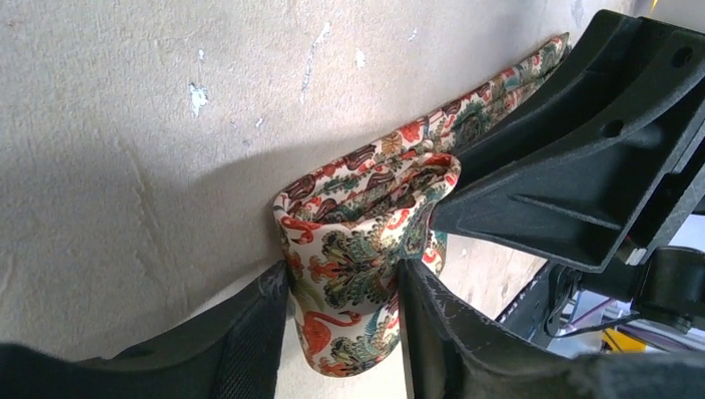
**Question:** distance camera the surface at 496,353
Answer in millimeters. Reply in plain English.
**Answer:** From where the picture was taken, the surface at 496,353 is about 72 mm away.

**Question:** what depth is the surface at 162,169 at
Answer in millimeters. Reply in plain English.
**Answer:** Looking through the camera, the surface at 162,169 is about 124 mm away.

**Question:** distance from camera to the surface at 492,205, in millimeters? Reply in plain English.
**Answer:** The surface at 492,205 sits 182 mm from the camera.

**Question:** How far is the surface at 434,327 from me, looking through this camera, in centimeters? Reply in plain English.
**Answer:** The distance between the lens and the surface at 434,327 is 9.4 cm.

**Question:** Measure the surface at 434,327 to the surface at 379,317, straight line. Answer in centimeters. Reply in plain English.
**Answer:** The Euclidean distance from the surface at 434,327 to the surface at 379,317 measures 5.8 cm.

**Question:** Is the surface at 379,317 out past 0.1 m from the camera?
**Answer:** Yes.

